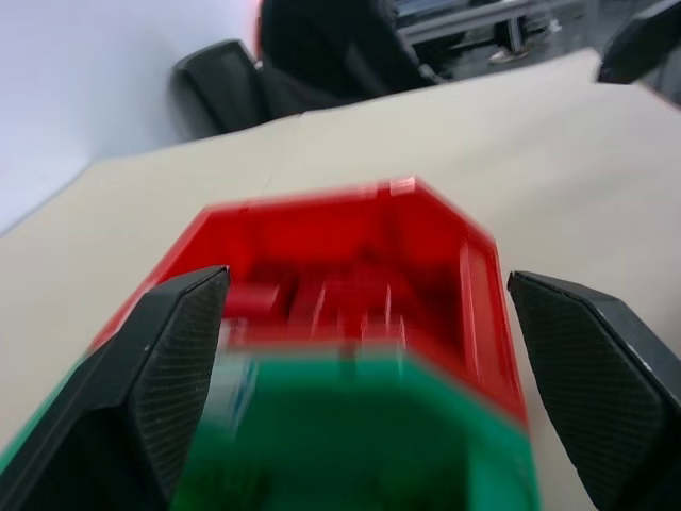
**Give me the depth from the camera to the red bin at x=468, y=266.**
The distance from the camera to the red bin at x=468, y=266 is 8.1 in.

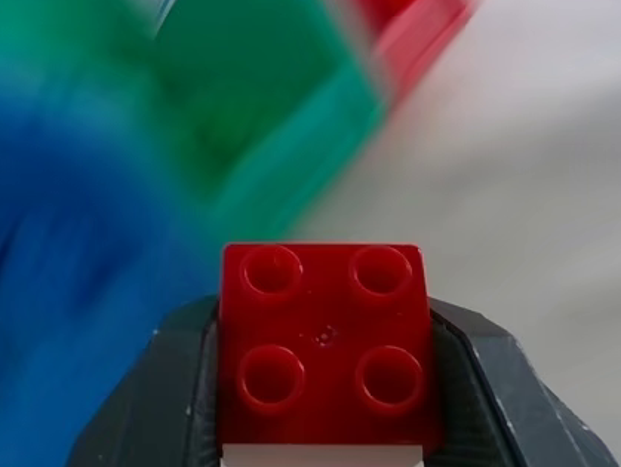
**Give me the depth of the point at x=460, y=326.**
The distance from the camera to the point at x=460, y=326 is 3.3 in.

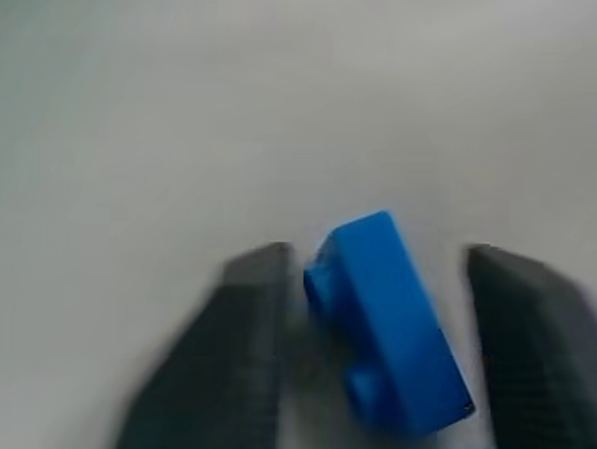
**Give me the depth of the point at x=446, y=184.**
The distance from the camera to the point at x=446, y=184 is 4.6 in.

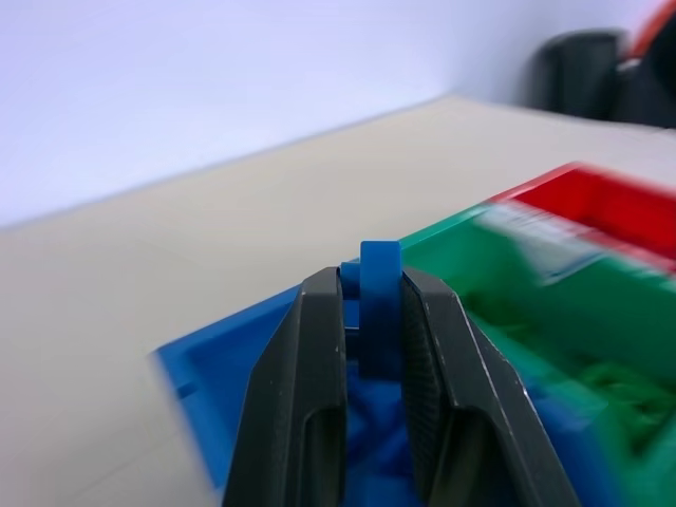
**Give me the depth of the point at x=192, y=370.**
The distance from the camera to the point at x=192, y=370 is 7.6 in.

